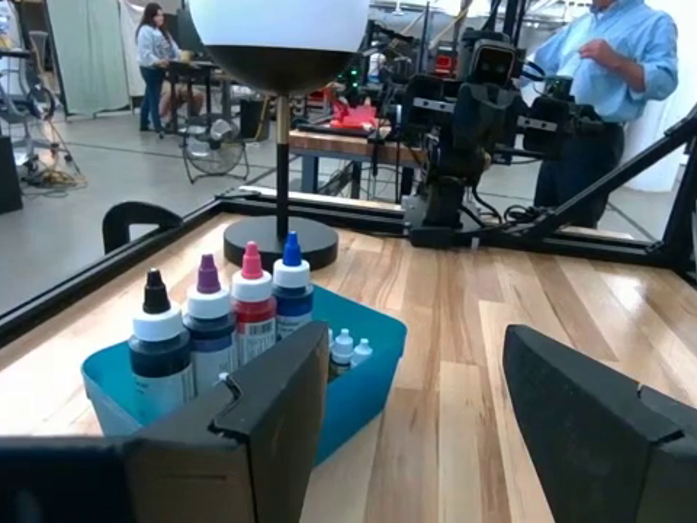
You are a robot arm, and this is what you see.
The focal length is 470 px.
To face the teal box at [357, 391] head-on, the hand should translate 27 mm to the left and 131 mm down.
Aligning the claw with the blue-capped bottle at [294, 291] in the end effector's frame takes 78 mm to the left and 84 mm down.
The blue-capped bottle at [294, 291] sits 258 mm from the gripper's fingertips.
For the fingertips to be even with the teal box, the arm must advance 171 mm.
